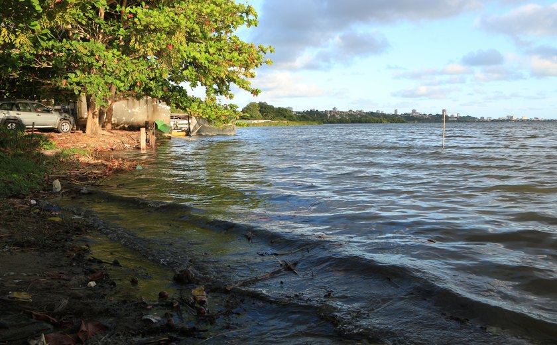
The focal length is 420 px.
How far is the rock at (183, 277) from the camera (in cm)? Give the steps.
Opposite edges: (173, 276), (194, 276)
Real span ≈ 22.7 cm
Span in the image = 194 - 173 = 21 px
Depth = focal length · real span / span in the image = 420 · 22.7 / 21 = 454.0 cm
